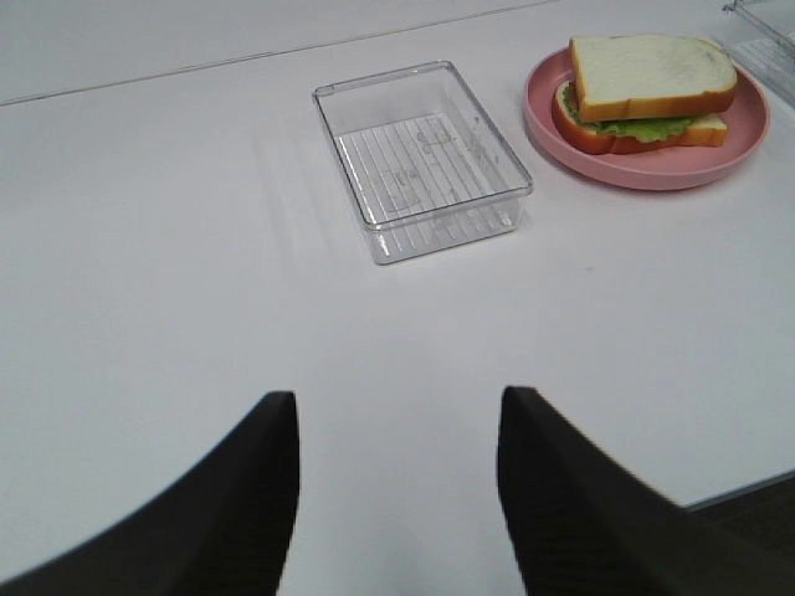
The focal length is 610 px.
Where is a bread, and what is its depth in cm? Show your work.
Position in the image: (634, 75)
Endpoints: (575, 79), (736, 75)
Apparent size = √((736 − 575)² + (79 − 75)²) = 161 px
Physical size ≈ 13.2 cm
Distance = focal length × physical size / apparent size = 610 × 13.2 / 161 = 50.0 cm
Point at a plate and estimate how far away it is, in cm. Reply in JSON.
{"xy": [672, 168], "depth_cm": 52.6}
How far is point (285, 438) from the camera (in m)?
0.106
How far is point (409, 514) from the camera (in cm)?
35.1
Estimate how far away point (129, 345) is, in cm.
43.8
